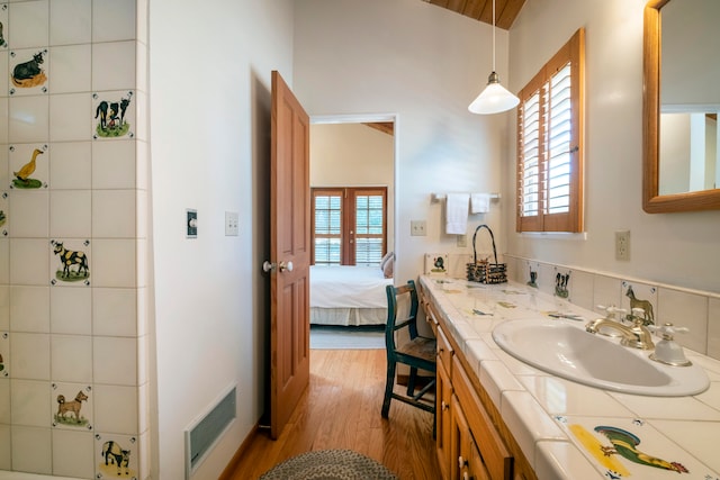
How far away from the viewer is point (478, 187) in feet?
7.19

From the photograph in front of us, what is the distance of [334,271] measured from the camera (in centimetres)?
414

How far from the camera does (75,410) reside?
94 centimetres

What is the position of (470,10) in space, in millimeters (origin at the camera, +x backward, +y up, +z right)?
(-2082, 1596, 771)

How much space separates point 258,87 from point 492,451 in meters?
1.91

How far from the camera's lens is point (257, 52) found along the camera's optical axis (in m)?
1.68

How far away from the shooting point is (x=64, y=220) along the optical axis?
3.03 ft

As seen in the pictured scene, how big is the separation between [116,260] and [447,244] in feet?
6.20

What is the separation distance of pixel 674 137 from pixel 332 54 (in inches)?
82.5

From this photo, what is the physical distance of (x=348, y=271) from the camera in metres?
4.15

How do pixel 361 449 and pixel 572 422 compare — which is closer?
pixel 572 422

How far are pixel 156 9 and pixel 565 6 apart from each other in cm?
172

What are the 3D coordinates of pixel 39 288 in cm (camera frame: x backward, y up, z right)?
(-94, -15, -100)

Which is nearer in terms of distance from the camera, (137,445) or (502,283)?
(137,445)

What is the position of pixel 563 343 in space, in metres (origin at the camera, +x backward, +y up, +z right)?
(-0.97, -0.33, 0.65)

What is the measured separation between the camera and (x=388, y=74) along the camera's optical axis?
2229mm

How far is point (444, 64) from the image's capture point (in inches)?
86.1

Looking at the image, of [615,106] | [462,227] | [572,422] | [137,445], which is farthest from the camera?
[462,227]

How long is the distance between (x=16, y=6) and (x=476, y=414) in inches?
71.1

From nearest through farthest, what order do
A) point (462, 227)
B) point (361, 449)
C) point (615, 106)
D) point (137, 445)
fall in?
1. point (137, 445)
2. point (615, 106)
3. point (361, 449)
4. point (462, 227)

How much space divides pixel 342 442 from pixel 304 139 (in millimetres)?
1879

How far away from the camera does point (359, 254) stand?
18.7 feet
